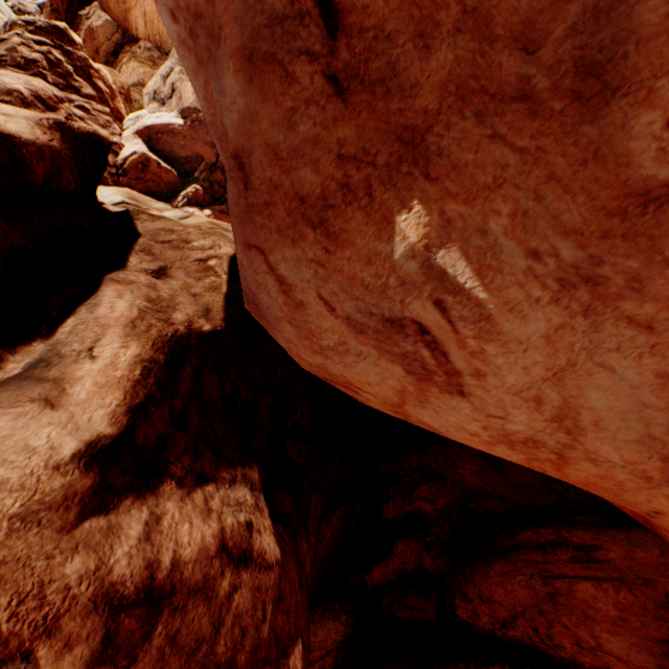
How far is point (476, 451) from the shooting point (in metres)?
8.74

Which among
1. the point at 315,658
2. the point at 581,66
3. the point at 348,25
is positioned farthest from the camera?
the point at 315,658

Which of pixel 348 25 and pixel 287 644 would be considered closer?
pixel 348 25

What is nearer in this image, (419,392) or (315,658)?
(419,392)

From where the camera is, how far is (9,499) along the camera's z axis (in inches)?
135

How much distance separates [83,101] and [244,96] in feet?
82.2

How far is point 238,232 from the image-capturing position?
4.98 metres

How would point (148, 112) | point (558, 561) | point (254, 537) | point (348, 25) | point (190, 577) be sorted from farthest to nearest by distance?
point (148, 112) > point (558, 561) > point (254, 537) > point (190, 577) > point (348, 25)

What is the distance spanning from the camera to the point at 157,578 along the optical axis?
415 cm

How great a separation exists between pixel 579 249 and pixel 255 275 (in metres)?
3.82

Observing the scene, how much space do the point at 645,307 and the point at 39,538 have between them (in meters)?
6.18

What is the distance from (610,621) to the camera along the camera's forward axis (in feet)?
19.4

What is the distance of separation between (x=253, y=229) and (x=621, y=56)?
4.08 metres

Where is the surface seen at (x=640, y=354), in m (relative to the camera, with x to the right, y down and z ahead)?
(2.71, 0.18, 2.97)

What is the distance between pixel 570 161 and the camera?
289 cm

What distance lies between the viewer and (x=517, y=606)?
21.2 feet

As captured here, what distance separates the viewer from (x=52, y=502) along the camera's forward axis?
3656 millimetres

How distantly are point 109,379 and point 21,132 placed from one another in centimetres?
415

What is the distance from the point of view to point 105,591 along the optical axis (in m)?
3.66

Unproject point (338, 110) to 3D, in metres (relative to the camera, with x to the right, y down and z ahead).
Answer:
(0.04, -2.38, 3.55)

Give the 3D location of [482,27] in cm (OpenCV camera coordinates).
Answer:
(134, -277, 303)

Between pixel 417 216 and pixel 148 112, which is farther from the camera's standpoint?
pixel 148 112

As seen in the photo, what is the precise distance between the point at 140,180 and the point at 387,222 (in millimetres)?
23497
